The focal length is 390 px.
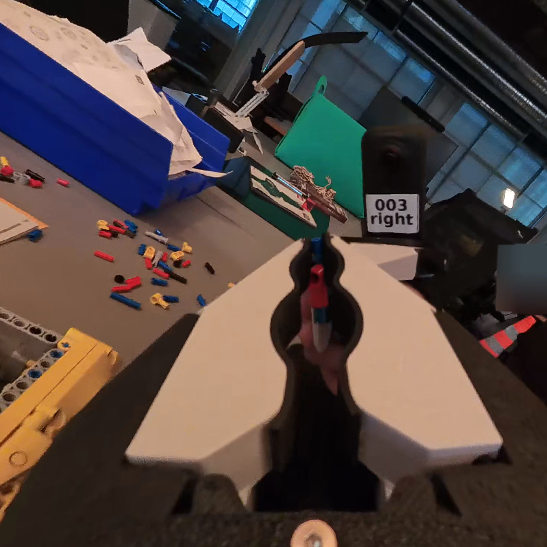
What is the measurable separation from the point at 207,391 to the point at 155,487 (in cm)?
1.9

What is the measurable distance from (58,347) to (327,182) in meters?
1.233

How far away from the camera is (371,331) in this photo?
0.087 metres

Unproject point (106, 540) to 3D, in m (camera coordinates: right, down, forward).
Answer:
(-0.023, 0.037, 0.057)

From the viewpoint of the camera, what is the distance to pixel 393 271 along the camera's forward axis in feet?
0.569

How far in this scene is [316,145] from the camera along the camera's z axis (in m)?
1.335

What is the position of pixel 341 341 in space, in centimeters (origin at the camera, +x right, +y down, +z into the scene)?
(4.3, 4.2, 23.3)

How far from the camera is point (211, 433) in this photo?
0.069 metres

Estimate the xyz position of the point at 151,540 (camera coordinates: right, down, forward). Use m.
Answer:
(-0.015, 0.034, 0.052)

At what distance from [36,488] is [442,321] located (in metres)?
0.083

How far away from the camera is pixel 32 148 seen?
46.1 centimetres

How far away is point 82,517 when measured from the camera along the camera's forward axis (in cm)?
6.0

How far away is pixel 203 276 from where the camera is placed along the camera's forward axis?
44.6 centimetres

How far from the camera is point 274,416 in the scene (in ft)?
0.231

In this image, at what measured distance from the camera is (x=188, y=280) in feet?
1.390
